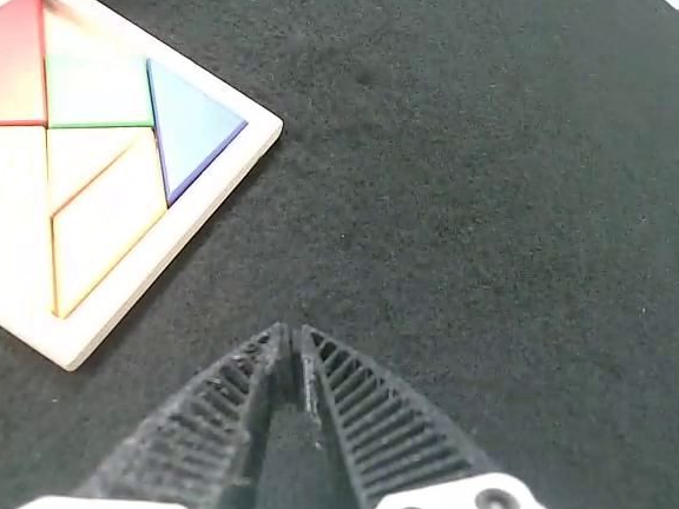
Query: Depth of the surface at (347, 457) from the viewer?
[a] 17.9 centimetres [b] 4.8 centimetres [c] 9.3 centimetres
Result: c
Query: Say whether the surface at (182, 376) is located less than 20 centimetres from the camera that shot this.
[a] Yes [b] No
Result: a
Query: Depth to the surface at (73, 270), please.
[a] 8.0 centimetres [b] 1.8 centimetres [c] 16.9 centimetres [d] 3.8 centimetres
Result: c
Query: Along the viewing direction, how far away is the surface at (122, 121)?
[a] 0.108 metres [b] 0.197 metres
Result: b
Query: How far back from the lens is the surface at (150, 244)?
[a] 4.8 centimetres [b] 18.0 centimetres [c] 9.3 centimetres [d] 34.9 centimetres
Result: b
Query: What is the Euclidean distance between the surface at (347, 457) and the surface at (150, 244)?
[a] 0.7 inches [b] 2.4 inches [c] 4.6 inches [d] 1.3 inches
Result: c
